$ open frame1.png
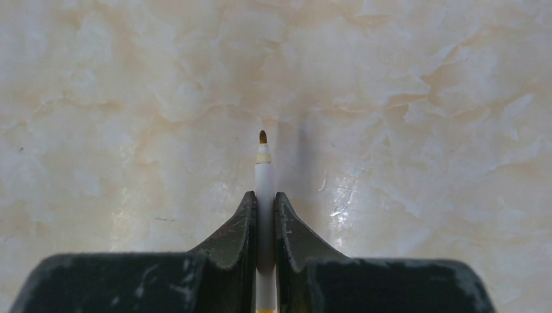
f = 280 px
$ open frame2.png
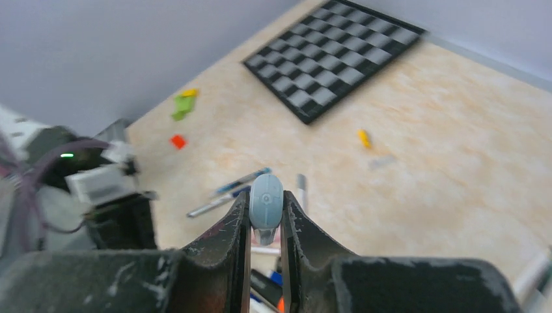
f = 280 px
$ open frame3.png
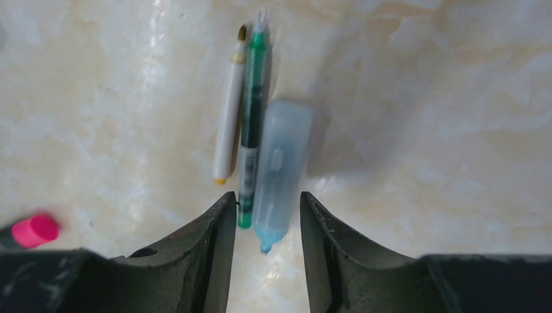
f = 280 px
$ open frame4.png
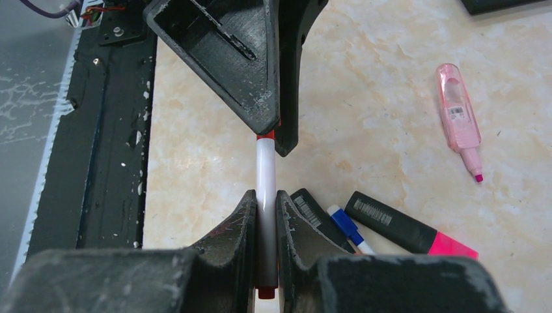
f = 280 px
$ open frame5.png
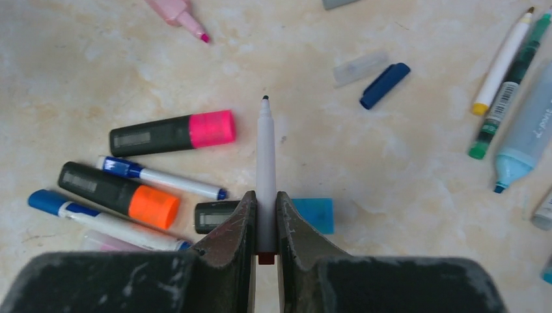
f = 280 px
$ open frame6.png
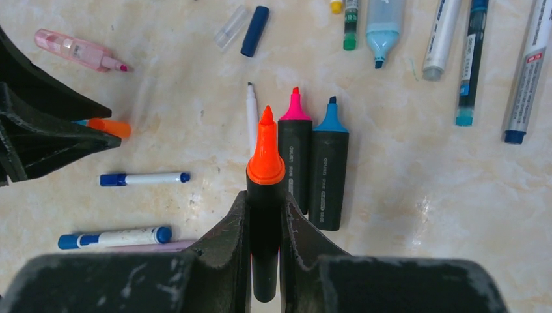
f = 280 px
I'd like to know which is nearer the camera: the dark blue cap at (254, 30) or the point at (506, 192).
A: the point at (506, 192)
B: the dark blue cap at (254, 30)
A

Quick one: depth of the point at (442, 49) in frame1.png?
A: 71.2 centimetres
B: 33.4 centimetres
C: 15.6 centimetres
C

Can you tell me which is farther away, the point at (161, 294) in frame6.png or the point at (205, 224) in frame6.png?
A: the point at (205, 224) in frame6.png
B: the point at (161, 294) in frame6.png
A

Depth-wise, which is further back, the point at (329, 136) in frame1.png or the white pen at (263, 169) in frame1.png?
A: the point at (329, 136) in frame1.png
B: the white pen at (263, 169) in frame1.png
A

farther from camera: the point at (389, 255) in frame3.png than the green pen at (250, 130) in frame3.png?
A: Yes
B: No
B

